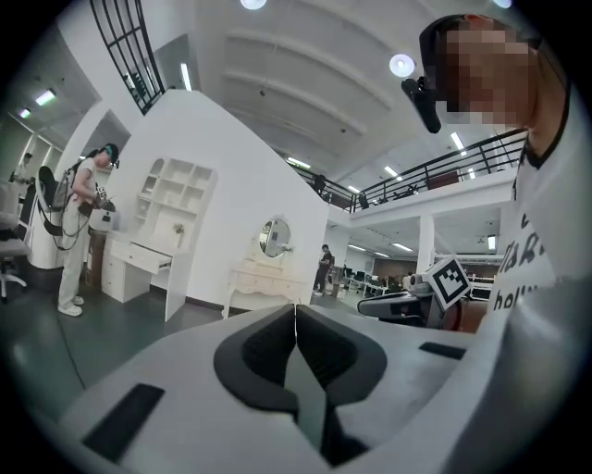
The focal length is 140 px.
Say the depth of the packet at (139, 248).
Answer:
I don't see a packet.
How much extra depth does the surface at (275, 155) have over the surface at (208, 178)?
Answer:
0.54 m behind.
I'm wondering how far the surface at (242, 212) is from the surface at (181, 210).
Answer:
Roughly 0.83 m in a straight line.
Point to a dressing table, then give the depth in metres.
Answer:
(262, 280), 1.57 m
